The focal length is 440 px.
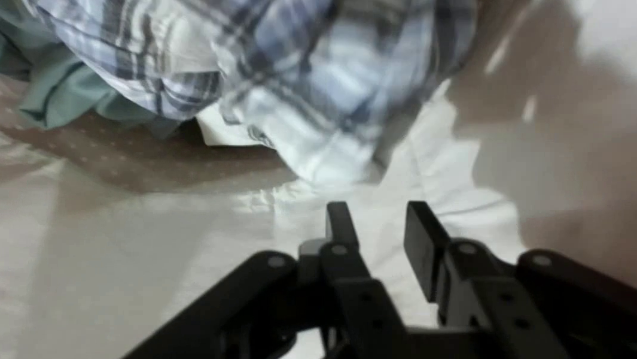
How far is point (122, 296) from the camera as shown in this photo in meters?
0.294

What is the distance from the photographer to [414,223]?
6.17 inches

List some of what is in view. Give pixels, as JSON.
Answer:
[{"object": "pajama pants", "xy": [272, 60]}]

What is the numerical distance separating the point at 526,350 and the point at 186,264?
273 mm

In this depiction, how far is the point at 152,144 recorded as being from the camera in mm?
382

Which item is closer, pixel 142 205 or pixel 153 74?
pixel 153 74

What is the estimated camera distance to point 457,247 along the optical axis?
12.9 centimetres

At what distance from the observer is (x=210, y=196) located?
35.9 cm

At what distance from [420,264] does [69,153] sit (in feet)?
1.015

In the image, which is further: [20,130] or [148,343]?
[20,130]

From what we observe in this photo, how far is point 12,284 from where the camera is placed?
27.7 cm

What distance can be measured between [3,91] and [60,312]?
169 mm

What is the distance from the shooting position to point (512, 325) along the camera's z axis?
89mm

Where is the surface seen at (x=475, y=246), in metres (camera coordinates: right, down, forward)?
(0.046, 0.019, 0.130)

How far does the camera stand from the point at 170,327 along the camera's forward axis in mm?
92

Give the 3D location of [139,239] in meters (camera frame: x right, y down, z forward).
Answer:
(-0.136, 0.045, 0.326)

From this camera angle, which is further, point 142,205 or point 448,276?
point 142,205

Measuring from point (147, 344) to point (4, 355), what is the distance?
239mm
